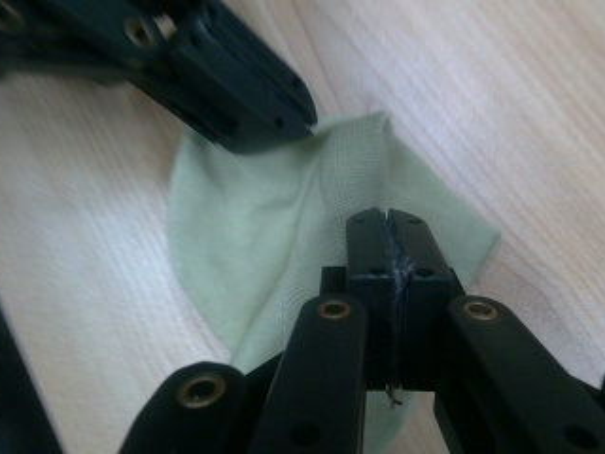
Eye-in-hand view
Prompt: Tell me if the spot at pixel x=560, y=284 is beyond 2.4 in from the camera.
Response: Yes

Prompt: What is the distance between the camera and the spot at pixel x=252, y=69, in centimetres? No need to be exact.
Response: 10 cm

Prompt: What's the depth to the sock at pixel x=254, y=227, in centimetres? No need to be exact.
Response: 13 cm

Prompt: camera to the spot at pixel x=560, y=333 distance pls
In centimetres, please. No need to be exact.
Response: 11 cm

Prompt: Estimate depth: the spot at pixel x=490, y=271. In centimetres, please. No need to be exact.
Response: 12 cm

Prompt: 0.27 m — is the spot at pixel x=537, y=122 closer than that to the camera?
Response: Yes

